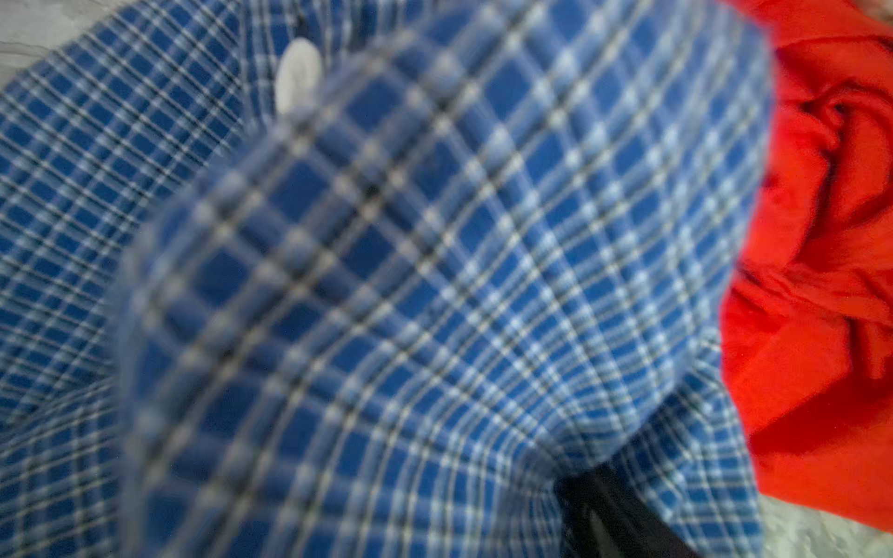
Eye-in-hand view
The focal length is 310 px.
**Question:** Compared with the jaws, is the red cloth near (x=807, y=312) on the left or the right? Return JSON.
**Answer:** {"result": "right"}

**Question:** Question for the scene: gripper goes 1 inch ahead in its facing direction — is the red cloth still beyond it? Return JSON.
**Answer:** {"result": true}

